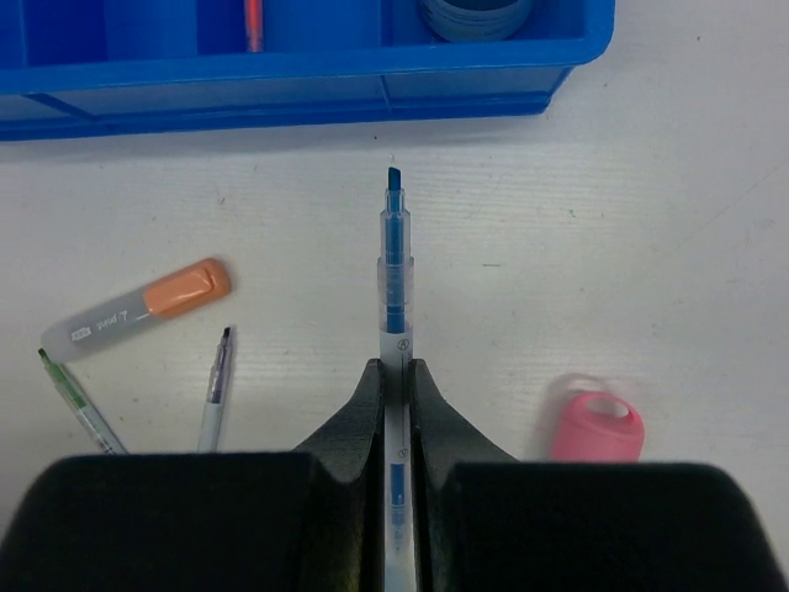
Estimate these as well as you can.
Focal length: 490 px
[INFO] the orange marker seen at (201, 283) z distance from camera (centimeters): 26.9
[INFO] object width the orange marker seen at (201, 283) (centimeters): 2.2
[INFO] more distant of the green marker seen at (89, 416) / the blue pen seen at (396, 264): green marker
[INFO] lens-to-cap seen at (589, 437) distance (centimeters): 24.1
